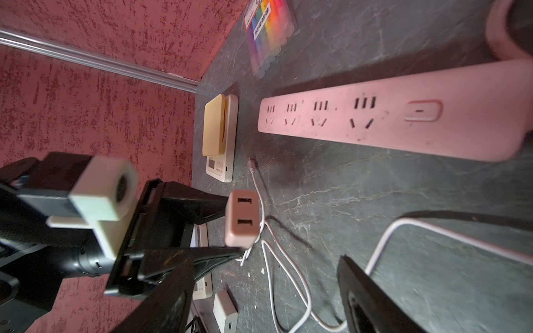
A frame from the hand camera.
- Out of the pale pink charger cube at (241, 217) and the pink power strip at (375, 121), which is closer in?
[1] the pink power strip
[2] the pale pink charger cube
- 1
- Estimate the camera's range to the electronic scale at (221, 135).
[1] 15 inches
[2] 7 inches
- 1
- What's the 3D distance the pale pink charger cube at (241, 217) to the pink power strip at (375, 121)?
[1] 3 inches
[2] 5 inches
- 2
